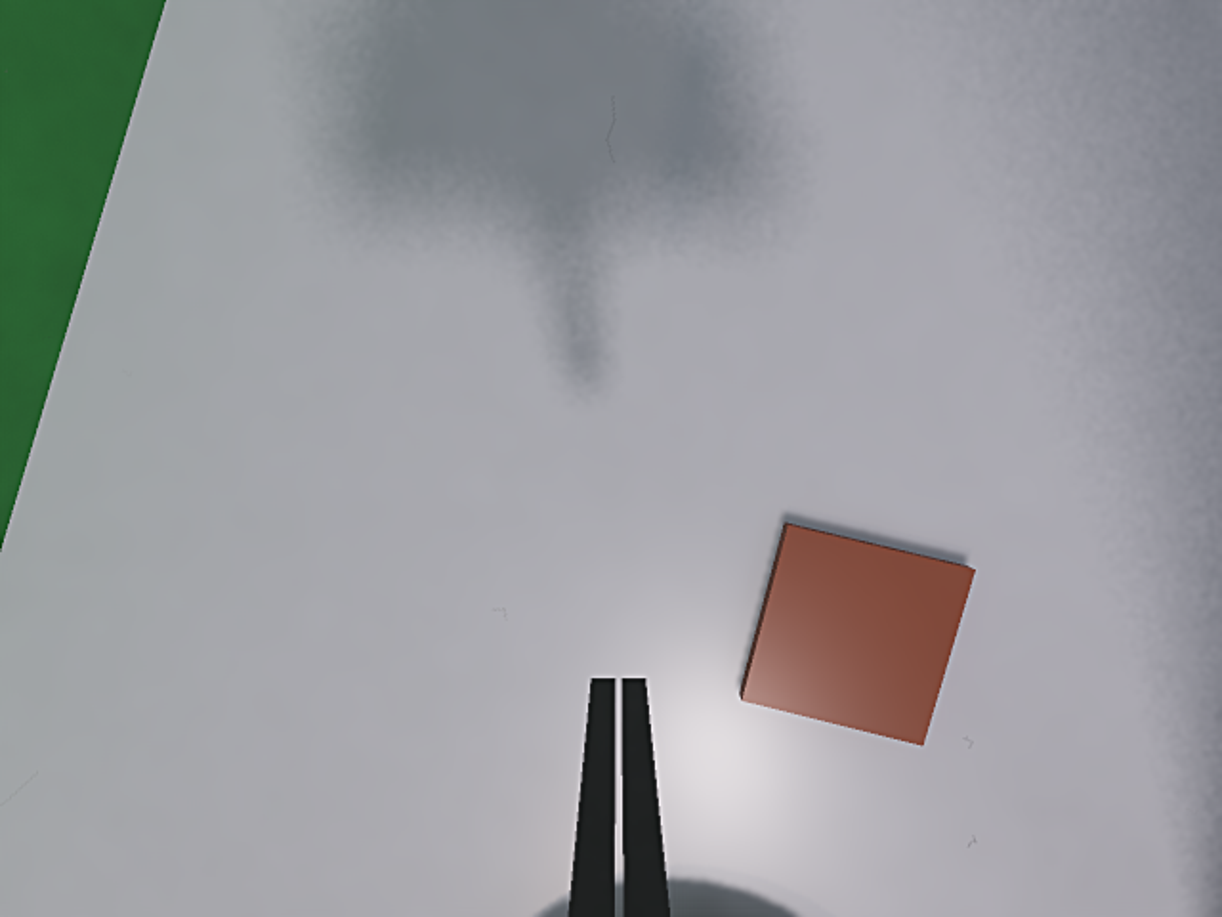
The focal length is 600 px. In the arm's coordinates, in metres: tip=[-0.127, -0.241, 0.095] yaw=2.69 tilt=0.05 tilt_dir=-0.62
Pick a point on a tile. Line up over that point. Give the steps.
Tile: at (856, 633)
Going straight down, the gripper lands at: (630, 564)
Error right in the image: about 0.074 m
Error up in the image: about -0.021 m
Image right, in the arm's axes = (cos(yaw), sin(yaw)) = (cos(2.69), sin(2.69)) = (-0.900, 0.436)
Image up, in the arm's axes = (-sin(yaw), cos(yaw)) = (-0.436, -0.900)
Move = error right * image right + error up * image up = 0.074 * (-0.900, 0.436) + (-0.021) * (-0.436, -0.900) = (-0.057, 0.051) m
Target = tip + move = (-0.127, -0.241) + (-0.057, 0.051) = (-0.184, -0.190) m
Length of the move = sqrt((-0.057)^2 + 0.051^2) = 0.076 m
Lined up before the move (within 0.02 m)? 0.076 >= 0.02, so no
